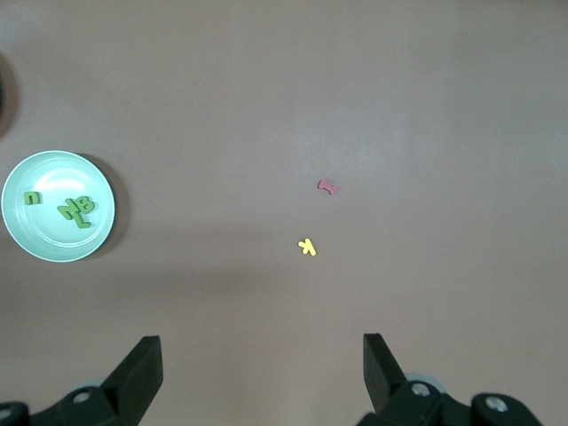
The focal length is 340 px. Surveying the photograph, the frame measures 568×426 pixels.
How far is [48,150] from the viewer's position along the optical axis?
586mm

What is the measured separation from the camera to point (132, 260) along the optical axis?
1.989 ft

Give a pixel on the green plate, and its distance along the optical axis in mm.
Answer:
[44, 240], 591 mm

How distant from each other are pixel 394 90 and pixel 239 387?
600mm

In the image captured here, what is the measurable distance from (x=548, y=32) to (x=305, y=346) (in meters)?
0.685

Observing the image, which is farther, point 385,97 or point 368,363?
point 385,97

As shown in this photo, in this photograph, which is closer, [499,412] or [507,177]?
[499,412]

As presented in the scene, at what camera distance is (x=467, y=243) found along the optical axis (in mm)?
610

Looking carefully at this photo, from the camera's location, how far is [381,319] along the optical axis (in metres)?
0.623

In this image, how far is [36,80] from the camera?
57.3 centimetres

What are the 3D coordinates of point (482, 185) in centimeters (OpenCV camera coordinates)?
(34.4, -5.1, 59.9)

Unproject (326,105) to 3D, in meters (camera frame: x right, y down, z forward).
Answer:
(0.067, -0.185, 0.581)

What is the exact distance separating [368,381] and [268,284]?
48.2cm

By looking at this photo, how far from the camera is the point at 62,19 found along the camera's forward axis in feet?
1.851

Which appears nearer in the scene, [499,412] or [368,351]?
[499,412]

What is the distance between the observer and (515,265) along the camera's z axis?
0.615 m

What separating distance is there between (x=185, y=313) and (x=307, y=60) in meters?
0.489

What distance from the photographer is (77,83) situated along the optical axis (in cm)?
57.4
